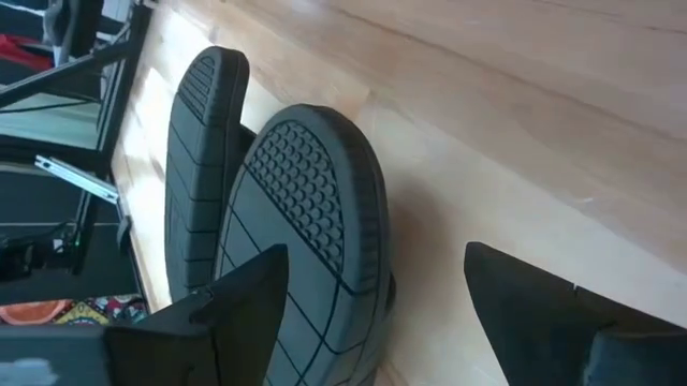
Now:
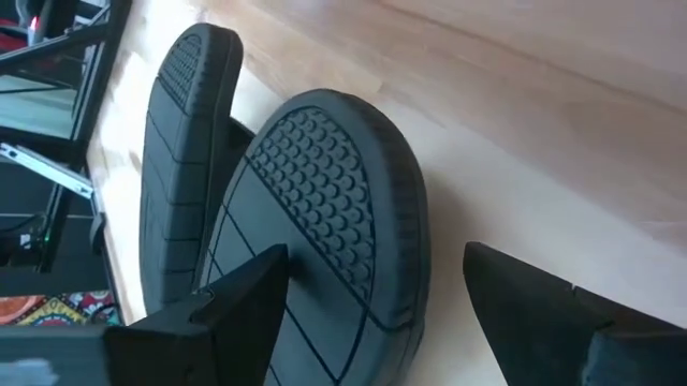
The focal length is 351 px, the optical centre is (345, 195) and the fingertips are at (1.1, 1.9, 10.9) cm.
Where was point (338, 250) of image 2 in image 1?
[316, 235]
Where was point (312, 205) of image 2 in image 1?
[296, 200]
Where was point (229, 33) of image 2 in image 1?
[237, 55]
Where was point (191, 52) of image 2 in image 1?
[206, 71]
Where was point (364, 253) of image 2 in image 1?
[335, 236]
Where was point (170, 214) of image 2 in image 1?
[192, 209]
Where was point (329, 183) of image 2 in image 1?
[307, 182]
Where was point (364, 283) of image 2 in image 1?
[336, 259]
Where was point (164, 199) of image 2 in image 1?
[187, 197]
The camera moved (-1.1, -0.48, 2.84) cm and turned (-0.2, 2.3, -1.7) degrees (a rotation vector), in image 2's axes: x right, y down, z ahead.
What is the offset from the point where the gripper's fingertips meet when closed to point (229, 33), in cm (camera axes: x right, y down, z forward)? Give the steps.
In image 1: (237, 55)
Lens distortion: small
With the camera's turn undone = (237, 55) rotated by (0.2, -2.3, 1.7) degrees = (226, 48)
Parallax in y = 48 − 33 = 15 px
Pixels from centre = 48 − 195 = -147 px
Depth = (focal length × move down − pixels from centre × move ahead) ÷ parallax = (351 × (-0.48) − (-147) × 2.84) ÷ 15 = (-168.48 − (-417.48)) ÷ 15 = 249 ÷ 15 = 16.6 cm
Right of the camera = (x − centre x) × depth ÷ focal length = (229 − 345) × 16.6 ÷ 351 = -5.5 cm
Down from the camera = (y − centre y) × depth ÷ focal length = (33 − 195) × 16.6 ÷ 351 = -7.7 cm
Offset = (right, down, depth) − fingertips = (-5.5, -7.7, 16.6) − (1.1, 1.9, 10.9) = (-6.6, -9.6, 5.7) cm
Is that point where the fingertips would close? no
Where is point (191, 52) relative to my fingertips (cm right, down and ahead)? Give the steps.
In image 1: (206, 71)
Lens distortion: small, but there's too little parallax to triangulate reliably
Depth ≈ 17.3 cm
Right of the camera ≈ -7.7 cm
Down from the camera ≈ -7.2 cm
Offset = (right, down, depth) − fingertips = (-7.7, -7.2, 17.3) − (1.1, 1.9, 10.9) = (-8.8, -9.1, 6.4) cm
Is that point where the fingertips would close? no
